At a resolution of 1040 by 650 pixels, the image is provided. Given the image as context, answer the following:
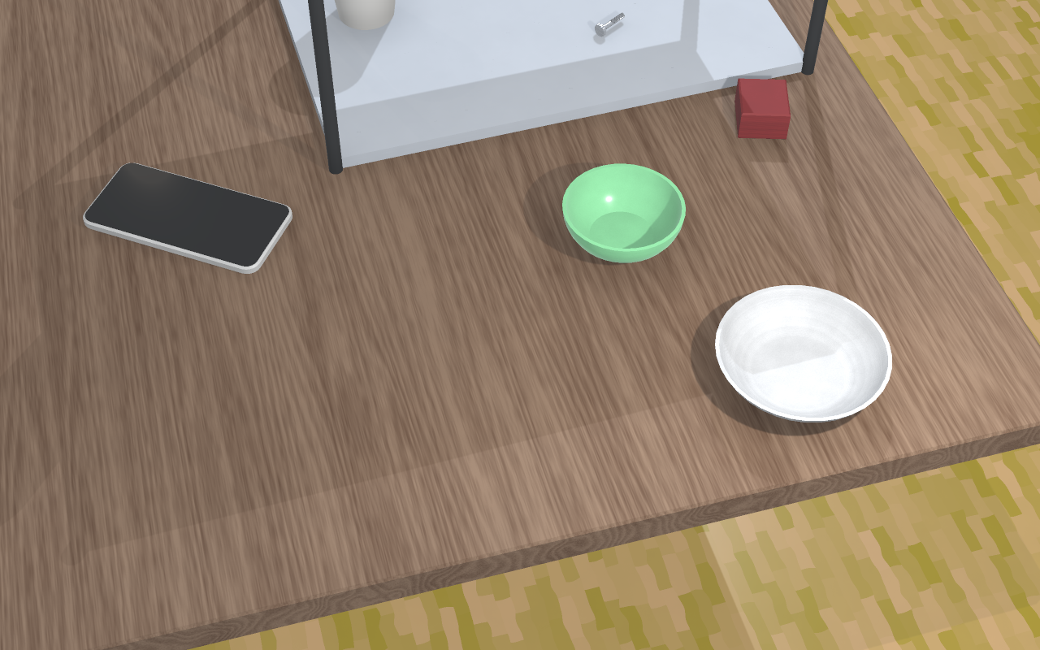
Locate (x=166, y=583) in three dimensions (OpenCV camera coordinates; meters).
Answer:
(-0.237, 0.174, 1.001)

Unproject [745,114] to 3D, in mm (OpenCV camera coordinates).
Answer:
(192, -179, 1268)

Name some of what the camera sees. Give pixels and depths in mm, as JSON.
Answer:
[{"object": "bolt", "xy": [603, 28], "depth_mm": 1350}, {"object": "bowl", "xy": [803, 353], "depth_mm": 1129}]

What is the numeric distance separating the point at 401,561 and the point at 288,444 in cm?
13.0

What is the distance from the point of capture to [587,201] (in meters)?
1.217

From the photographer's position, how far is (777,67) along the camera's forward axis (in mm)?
1333

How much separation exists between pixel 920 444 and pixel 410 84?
54.3 cm

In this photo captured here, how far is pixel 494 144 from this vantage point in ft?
4.208

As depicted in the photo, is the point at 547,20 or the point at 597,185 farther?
the point at 547,20

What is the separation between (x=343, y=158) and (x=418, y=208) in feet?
0.266

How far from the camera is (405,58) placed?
133.8cm

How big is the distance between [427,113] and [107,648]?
1.776 feet

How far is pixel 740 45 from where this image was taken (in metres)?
1.353

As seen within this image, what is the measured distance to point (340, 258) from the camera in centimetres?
119.4

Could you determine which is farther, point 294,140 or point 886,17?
point 886,17

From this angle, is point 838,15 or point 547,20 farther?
point 838,15

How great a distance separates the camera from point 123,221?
120.8 centimetres

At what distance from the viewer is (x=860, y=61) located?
2.293m
